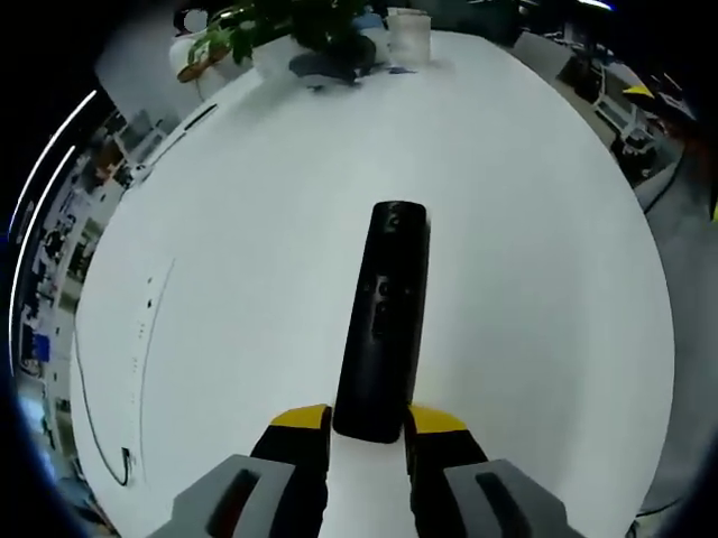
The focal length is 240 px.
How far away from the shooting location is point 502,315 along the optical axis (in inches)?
5.41

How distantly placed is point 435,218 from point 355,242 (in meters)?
0.06

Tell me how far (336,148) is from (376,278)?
16.5cm

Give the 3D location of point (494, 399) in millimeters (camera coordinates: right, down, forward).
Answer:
(74, 68, 120)

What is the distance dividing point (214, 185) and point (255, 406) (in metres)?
0.26

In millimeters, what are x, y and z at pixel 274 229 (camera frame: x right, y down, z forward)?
(-83, -50, 185)

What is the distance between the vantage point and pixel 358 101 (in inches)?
10.10

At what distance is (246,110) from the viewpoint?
0.32 meters

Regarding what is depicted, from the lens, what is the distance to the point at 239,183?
8.68 inches

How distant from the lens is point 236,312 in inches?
6.38

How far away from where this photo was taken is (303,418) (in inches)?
3.36

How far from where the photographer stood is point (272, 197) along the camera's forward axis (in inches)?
7.89

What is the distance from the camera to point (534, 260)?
0.15 m

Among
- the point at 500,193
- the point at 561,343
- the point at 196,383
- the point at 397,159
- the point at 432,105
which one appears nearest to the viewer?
the point at 561,343

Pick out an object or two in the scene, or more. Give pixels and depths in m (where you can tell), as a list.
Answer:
- clear container (408,33)
- black remote control (384,325): 0.122 m
- white table (527,223): 0.158 m
- potted plant (293,26)

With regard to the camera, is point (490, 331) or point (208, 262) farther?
point (208, 262)

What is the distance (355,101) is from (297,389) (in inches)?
13.79

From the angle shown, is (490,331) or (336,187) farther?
(336,187)
